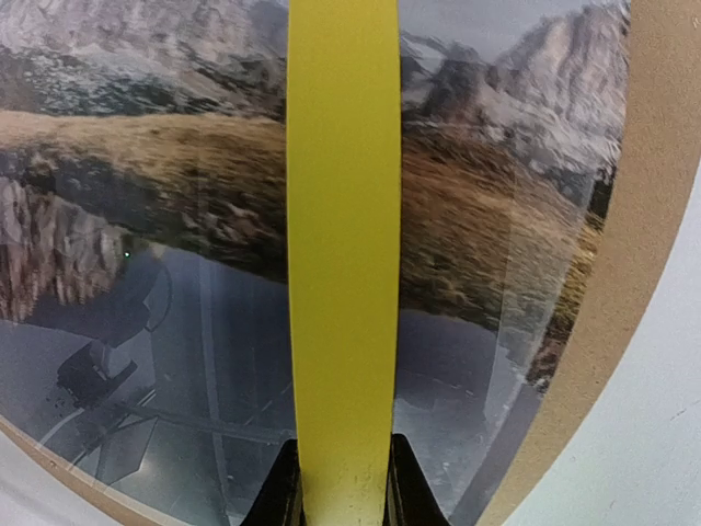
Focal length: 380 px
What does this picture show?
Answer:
A long yellow strip extends up from between two dark gripper fingertips, in front of a glossy, reflective picture of a mountain landscape with a tan border.
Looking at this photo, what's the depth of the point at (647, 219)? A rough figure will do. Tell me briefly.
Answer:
About 0.09 m from the camera.
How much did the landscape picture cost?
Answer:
The photo can't tell us that.
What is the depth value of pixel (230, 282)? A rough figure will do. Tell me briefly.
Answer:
That's 0.11 m.
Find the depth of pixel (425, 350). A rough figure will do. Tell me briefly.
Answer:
0.10 m, roughly.
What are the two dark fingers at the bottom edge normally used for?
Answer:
Gripping and holding objects.
